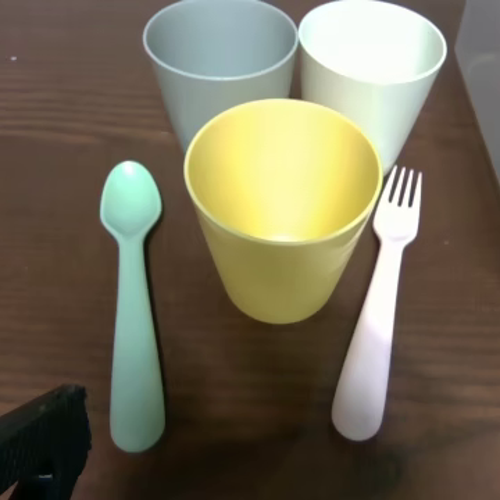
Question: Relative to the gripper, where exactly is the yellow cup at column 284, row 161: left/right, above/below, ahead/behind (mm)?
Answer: left by 6 mm, up by 18 mm and forward by 134 mm

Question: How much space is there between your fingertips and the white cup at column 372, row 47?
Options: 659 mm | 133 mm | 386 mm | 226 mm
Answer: 226 mm

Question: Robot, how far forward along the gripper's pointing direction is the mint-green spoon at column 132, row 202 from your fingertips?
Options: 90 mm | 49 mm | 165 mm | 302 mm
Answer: 165 mm

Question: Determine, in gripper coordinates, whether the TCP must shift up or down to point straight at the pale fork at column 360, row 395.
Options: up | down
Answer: down

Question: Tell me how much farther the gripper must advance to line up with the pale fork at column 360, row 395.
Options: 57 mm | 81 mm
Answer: 81 mm

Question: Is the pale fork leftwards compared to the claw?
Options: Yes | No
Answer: No

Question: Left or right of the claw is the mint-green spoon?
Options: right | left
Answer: left

